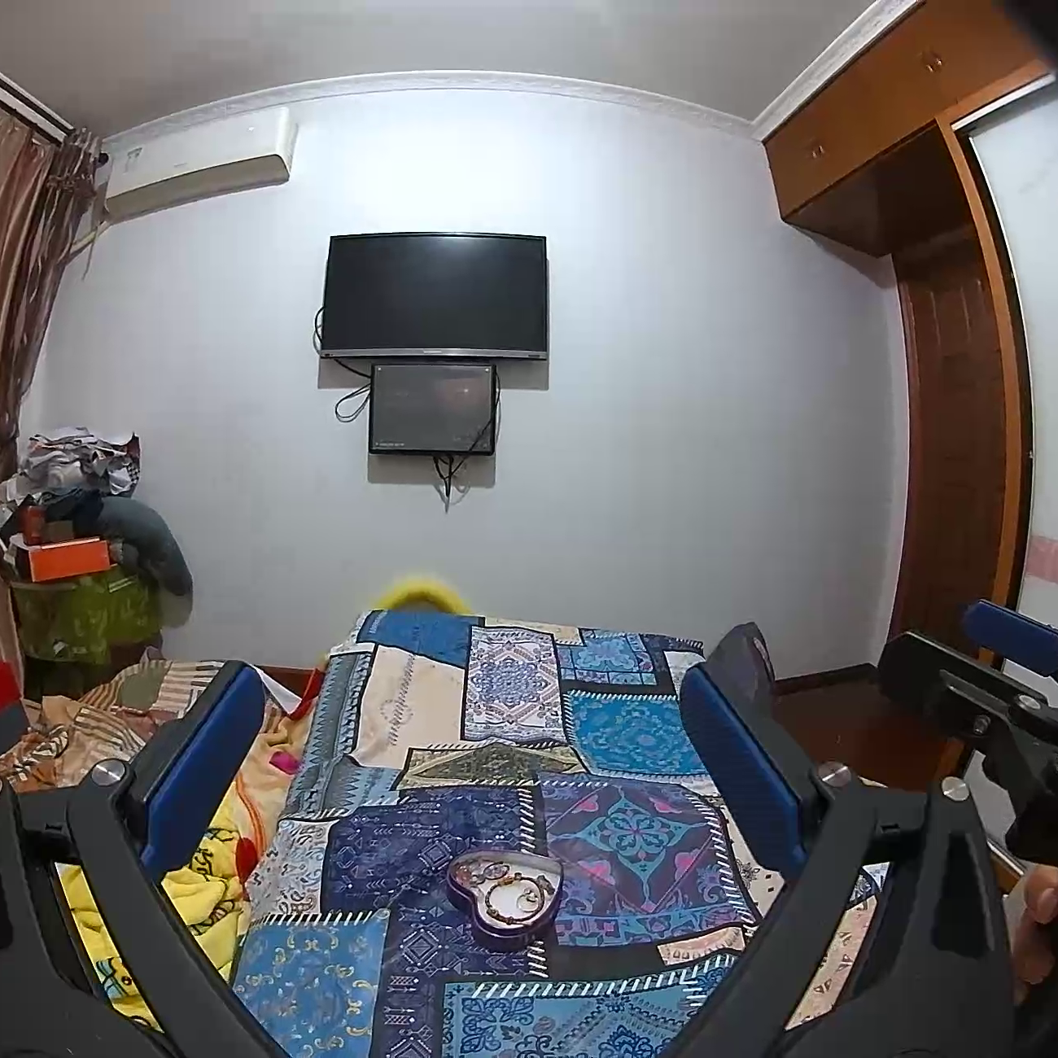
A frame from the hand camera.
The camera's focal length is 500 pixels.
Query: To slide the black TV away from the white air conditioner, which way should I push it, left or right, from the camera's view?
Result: Right.
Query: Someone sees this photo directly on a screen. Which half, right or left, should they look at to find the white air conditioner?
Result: Left.
